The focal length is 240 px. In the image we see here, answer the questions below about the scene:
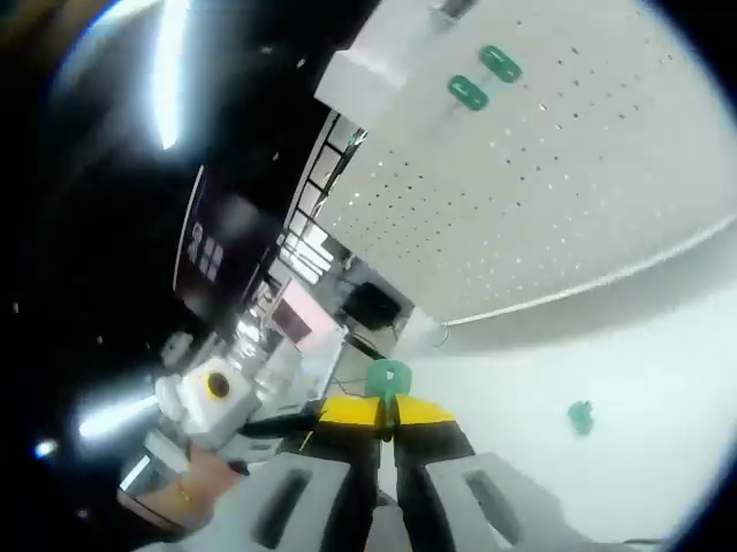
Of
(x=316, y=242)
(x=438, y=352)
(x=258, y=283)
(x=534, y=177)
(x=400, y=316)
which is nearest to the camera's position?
(x=534, y=177)

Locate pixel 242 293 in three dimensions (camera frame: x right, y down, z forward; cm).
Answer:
(-44.2, 3.5, 66.7)

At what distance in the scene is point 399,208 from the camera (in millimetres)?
352

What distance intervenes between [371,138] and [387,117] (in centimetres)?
4.0

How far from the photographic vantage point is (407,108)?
225 millimetres

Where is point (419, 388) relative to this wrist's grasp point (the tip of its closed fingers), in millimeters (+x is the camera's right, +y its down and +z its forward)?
(61, 164, 341)

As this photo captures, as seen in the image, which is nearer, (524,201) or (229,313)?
(524,201)

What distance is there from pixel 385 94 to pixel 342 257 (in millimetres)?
2109

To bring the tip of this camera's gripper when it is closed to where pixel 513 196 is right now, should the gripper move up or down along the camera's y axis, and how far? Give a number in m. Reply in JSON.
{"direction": "up", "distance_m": 0.160}

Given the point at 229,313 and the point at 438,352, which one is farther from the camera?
the point at 229,313

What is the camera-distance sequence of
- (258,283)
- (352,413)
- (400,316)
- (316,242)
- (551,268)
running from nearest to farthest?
(352,413)
(551,268)
(258,283)
(400,316)
(316,242)

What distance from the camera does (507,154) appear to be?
0.713ft

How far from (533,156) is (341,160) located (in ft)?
14.002

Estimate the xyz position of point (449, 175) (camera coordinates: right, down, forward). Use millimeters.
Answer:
(80, -133, 274)

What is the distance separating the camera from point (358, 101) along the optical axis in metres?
2.208

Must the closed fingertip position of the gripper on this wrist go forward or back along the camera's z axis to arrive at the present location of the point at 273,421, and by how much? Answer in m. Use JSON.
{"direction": "forward", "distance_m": 0.044}

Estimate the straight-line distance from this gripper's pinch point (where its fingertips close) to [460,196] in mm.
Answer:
247

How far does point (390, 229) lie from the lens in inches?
15.54

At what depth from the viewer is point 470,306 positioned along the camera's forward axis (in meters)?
0.454

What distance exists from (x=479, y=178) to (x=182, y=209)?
3.092m

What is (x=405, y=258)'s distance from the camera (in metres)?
0.434

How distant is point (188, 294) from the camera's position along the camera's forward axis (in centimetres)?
71.6

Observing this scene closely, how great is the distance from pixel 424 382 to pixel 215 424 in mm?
413

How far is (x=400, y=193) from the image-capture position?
0.330 meters

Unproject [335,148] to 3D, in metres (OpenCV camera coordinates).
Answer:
(-0.842, -2.304, 3.692)

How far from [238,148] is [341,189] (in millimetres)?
2793
